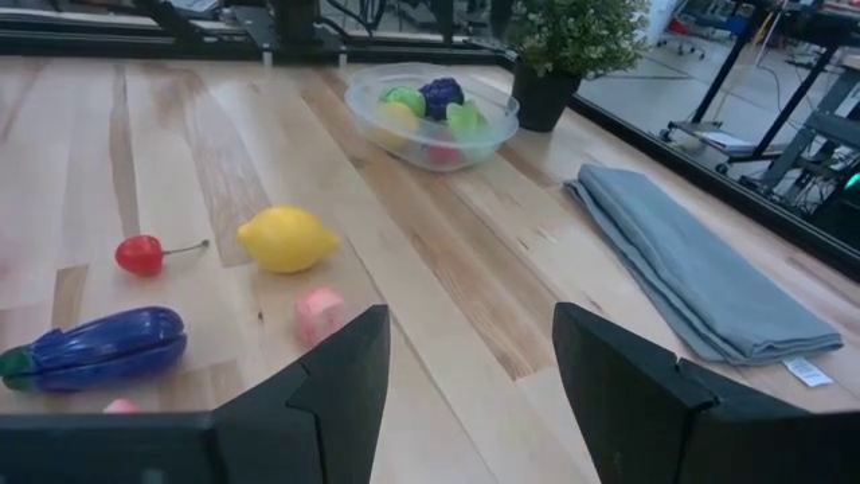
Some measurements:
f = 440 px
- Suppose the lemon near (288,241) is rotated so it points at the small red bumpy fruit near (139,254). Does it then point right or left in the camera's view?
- Left
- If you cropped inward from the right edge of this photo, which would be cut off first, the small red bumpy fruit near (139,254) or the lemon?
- The lemon
